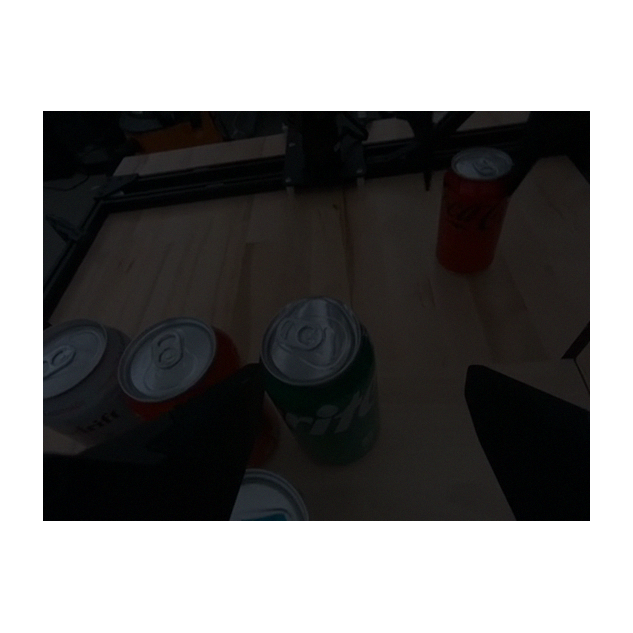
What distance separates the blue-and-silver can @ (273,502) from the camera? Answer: 13.6 cm
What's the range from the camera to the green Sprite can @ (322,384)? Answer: 17.9 cm
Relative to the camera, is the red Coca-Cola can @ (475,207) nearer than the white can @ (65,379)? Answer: no
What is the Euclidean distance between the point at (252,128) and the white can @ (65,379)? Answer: 268.6 cm
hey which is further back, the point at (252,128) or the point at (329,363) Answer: the point at (252,128)
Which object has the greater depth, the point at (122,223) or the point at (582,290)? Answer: the point at (122,223)
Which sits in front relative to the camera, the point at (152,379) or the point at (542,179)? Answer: the point at (152,379)
